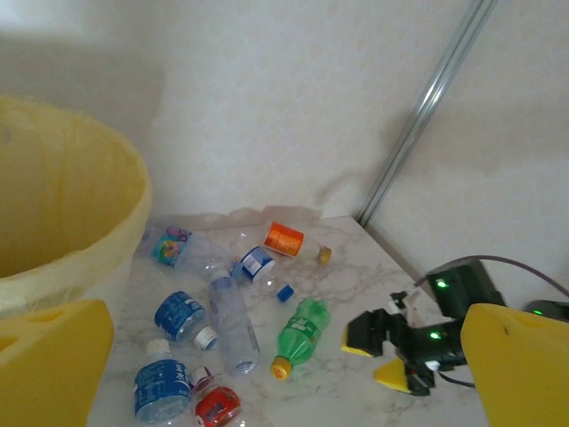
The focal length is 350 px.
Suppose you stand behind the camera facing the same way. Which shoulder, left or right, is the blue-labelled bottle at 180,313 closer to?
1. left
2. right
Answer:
1
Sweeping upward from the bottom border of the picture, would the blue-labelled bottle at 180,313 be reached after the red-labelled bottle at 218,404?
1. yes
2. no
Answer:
1
